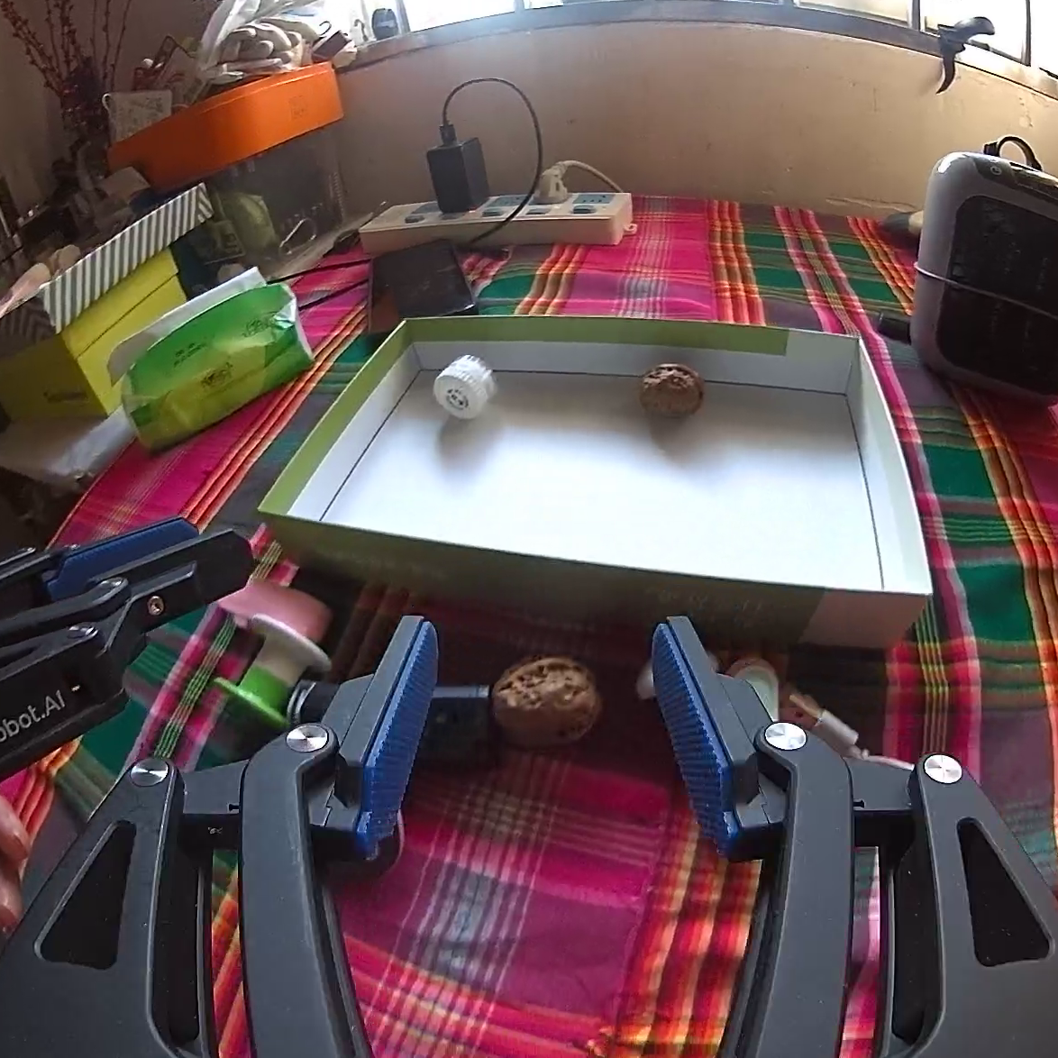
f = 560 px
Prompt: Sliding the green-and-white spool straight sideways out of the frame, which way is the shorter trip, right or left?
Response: left

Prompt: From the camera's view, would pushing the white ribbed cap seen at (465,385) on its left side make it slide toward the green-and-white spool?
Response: no

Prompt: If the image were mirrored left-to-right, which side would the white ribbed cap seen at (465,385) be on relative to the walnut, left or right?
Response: right

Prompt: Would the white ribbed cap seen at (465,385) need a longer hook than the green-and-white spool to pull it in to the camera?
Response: yes

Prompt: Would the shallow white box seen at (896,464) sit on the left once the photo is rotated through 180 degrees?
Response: yes

